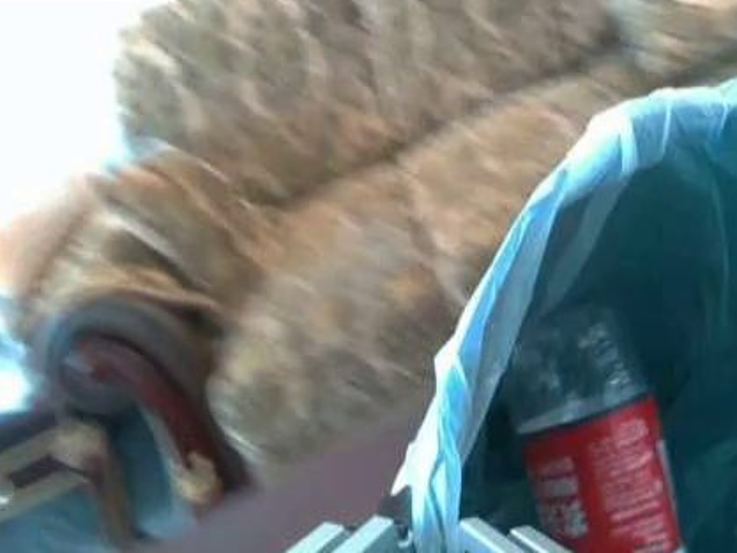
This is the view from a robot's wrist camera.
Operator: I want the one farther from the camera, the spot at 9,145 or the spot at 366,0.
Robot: the spot at 9,145
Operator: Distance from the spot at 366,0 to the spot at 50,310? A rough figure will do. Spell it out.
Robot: one hundred centimetres
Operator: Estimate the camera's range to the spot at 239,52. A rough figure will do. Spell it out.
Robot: one hundred sixty-one centimetres
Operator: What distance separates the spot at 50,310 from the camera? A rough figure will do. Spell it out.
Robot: one hundred fifteen centimetres
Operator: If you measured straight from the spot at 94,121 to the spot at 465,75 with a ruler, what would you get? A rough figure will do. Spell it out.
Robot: one hundred twenty centimetres
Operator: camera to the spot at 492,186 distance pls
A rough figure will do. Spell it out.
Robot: one hundred twenty-nine centimetres
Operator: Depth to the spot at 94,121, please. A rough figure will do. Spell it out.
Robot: one hundred ninety-one centimetres
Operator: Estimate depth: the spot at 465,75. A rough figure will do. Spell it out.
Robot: one hundred sixty-four centimetres
